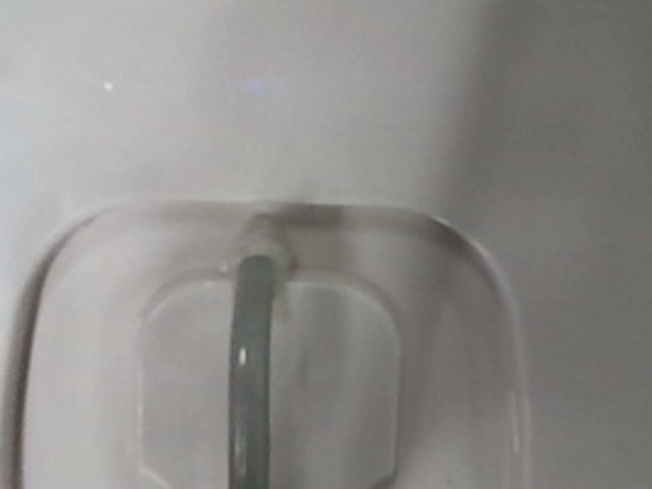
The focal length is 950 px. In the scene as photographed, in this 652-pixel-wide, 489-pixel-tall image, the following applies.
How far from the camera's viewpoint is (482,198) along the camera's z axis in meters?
0.225

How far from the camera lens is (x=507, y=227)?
0.227 meters

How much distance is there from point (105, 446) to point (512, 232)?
11.3 centimetres

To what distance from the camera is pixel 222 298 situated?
0.222m

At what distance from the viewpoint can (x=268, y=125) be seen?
219mm

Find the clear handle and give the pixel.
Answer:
(249, 395)

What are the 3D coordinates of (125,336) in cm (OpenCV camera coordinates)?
(-4.9, 2.2, 22.9)

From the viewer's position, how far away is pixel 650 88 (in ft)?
0.728

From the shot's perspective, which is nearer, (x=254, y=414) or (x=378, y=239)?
(x=254, y=414)

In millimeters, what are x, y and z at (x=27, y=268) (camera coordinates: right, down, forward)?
(-72, 6, 227)

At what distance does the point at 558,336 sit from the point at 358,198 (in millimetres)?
61

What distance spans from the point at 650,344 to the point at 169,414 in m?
0.120

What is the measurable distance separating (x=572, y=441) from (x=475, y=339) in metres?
0.037

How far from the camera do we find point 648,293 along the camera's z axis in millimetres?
233

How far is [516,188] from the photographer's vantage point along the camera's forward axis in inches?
8.86

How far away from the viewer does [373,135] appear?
0.221m

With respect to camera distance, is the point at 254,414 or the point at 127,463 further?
the point at 127,463

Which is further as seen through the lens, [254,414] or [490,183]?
[490,183]
